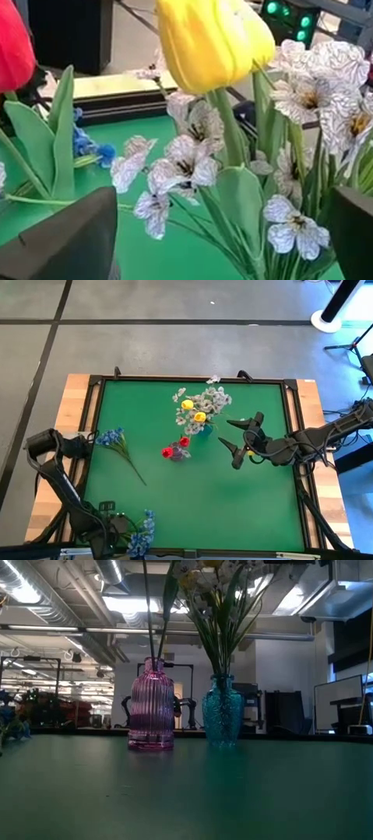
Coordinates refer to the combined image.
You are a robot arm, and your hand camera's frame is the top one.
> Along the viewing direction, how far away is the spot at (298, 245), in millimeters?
Roughly 202 mm from the viewpoint.
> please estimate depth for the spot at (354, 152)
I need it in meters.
That's 0.185 m.
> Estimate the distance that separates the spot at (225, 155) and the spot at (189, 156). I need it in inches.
Estimated: 0.7 in.
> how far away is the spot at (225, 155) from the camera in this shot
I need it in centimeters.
20.1 cm from the camera.
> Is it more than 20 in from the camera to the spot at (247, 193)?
Nope
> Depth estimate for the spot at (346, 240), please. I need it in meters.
0.095 m, roughly.
